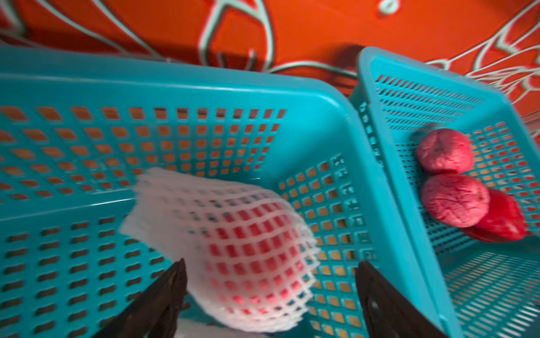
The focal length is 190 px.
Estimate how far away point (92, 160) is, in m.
0.12
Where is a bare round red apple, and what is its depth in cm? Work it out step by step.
Pixel: (445, 155)
Endpoints: (443, 128), (445, 173)
Span in the image = √((445 - 443)² + (173 - 128)²) = 45 px
Real span ≈ 6.7 cm
Depth = focal length × real span / span in the image = 190 × 6.7 / 45 = 28.3 cm
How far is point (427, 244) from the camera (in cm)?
12.8
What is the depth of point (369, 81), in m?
0.16
